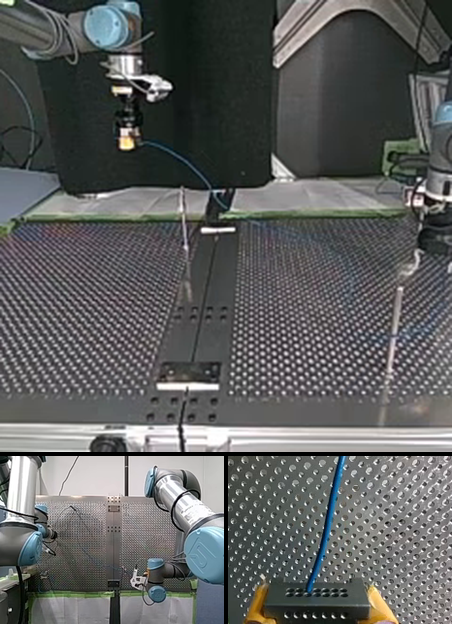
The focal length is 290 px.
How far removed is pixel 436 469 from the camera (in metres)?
0.405

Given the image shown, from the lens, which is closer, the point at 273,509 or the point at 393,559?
the point at 273,509

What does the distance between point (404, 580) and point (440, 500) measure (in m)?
0.137

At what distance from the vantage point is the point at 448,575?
18.85 inches

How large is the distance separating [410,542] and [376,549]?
0.051m

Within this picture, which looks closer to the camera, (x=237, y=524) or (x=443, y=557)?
(x=237, y=524)

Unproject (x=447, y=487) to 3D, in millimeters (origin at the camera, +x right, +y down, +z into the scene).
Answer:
(146, -71, 421)

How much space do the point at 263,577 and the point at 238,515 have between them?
4.31 inches

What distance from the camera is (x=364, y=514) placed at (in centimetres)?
42.5

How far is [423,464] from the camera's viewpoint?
0.401 meters

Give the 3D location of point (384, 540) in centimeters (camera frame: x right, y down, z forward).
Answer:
(6.6, 0.2, 44.5)

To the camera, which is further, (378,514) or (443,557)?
(443,557)

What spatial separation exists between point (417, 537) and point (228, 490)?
280mm

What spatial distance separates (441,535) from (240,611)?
348 millimetres

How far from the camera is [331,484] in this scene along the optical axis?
1.330 feet

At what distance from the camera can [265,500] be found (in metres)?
0.406

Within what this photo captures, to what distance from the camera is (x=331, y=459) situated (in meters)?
0.389

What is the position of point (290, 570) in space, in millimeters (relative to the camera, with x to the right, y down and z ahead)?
(-79, 49, 457)

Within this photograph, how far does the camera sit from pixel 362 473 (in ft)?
1.311

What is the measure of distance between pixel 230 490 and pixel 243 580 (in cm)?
14.9

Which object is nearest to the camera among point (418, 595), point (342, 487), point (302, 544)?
point (342, 487)

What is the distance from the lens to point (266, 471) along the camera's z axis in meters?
0.391

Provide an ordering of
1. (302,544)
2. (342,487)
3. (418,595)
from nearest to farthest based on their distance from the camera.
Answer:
1. (342,487)
2. (302,544)
3. (418,595)
